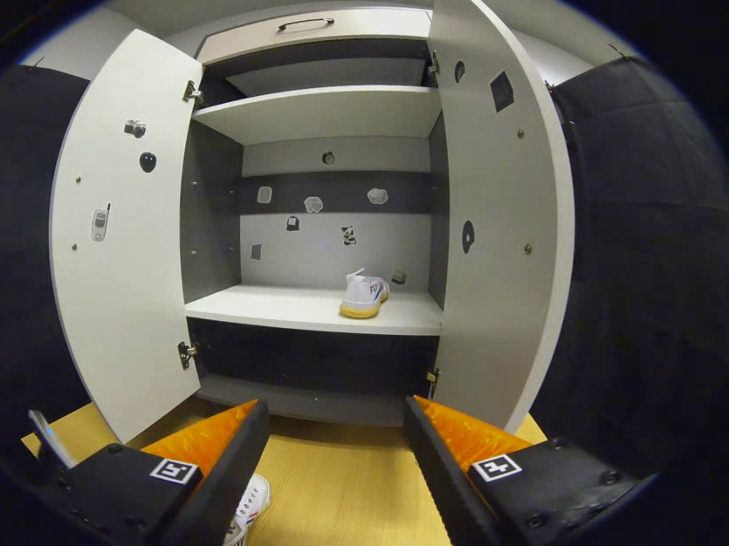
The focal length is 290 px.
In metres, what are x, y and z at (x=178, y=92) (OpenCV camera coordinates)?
(-0.321, -0.378, 0.316)

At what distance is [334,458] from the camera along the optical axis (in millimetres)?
448

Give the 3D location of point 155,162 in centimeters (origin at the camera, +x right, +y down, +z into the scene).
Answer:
(-32.8, -20.8, 32.3)

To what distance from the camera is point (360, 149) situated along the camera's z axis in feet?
2.11

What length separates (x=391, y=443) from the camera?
50.3 cm

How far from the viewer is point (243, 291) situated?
2.038 feet

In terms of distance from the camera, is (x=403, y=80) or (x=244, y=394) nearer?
(x=244, y=394)

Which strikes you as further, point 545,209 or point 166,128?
point 166,128

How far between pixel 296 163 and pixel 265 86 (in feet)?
0.90

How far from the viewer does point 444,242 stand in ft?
1.69

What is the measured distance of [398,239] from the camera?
67.7 cm

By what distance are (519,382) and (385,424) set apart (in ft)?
1.14

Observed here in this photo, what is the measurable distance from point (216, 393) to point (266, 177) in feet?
2.00

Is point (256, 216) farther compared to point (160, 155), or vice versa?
point (256, 216)

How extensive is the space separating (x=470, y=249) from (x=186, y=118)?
54.2 cm

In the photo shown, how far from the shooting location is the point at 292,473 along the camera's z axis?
0.39 metres

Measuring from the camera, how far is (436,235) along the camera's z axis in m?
0.61
